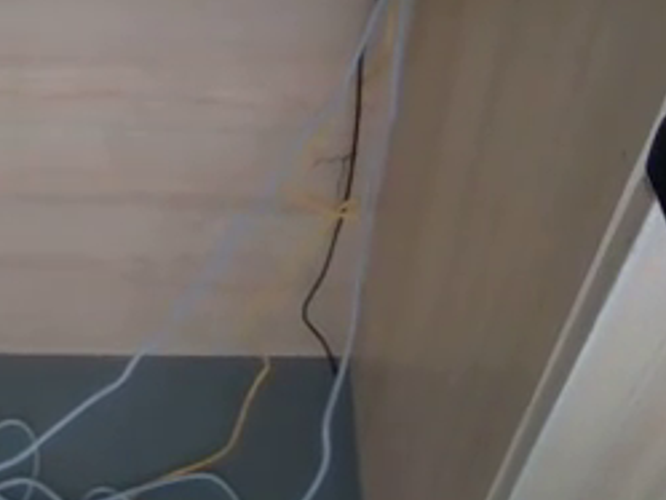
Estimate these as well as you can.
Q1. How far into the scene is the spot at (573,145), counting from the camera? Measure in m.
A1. approximately 0.500 m

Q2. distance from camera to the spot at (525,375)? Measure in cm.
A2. approximately 58.2 cm

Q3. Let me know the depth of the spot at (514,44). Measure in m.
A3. approximately 0.587 m

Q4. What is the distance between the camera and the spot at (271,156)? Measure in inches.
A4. approximately 39.5 in

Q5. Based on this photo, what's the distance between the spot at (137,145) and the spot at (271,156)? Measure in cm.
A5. approximately 15.0 cm

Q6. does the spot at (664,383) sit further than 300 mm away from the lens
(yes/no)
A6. yes

